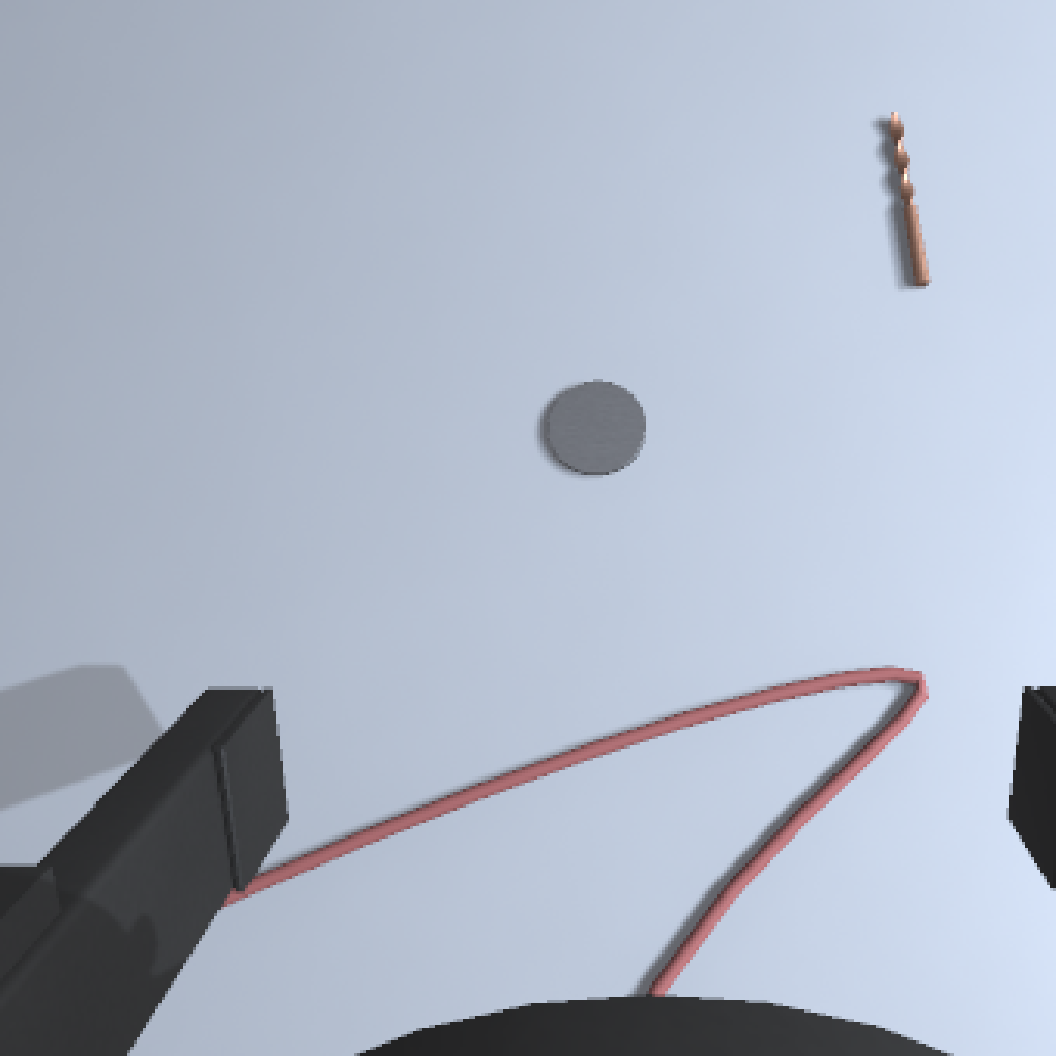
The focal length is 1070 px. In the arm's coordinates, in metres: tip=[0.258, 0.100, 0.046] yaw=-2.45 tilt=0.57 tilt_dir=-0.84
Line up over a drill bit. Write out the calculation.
Drill bit: at (908, 206)
Going straight down, the gripper lands at: (662, 809)
Offset right in the picture ≈ 0.067 m
Offset up in the picture ≈ 0.160 m
Picture right, in the arm's axes = (cos(yaw), sin(yaw)) = (cos(-2.45), sin(-2.45)) = (-0.770, -0.638)
Picture up, in the arm's axes = (-sin(yaw), cos(yaw)) = (0.638, -0.770)
Move = offset right · picture right + offset up · picture up = 0.067 · (-0.770, -0.638) + 0.160 · (0.638, -0.770) = (0.050, -0.166) m
Goal = tip + move = (0.258, 0.100) + (0.050, -0.166) = (0.308, -0.066) m
Distance to move = √(0.050² + (-0.166)²) = 0.173 m
Lined up already (within 0.02 m)? 0.173 ≥ 0.02, so no
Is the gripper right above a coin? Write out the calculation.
Coin: at (597, 427)
Going straight down, the gripper lands at: (662, 809)
Offset right in the picture ≈ -0.017 m
Offset up in the picture ≈ 0.097 m
Picture right, in the arm's axes = (cos(yaw), sin(yaw)) = (cos(-2.45), sin(-2.45)) = (-0.770, -0.638)
Picture up, in the arm's axes = (-sin(yaw), cos(yaw)) = (0.638, -0.770)
Move = offset right · picture right + offset up · picture up = -0.017 · (-0.770, -0.638) + 0.097 · (0.638, -0.770) = (0.075, -0.064) m
Goal = tip + move = (0.258, 0.100) + (0.075, -0.064) = (0.333, 0.036) m
Distance to move = √(0.075² + (-0.064)²) = 0.099 m
Lined up (within 0.02 m)? 0.099 ≥ 0.02, so no
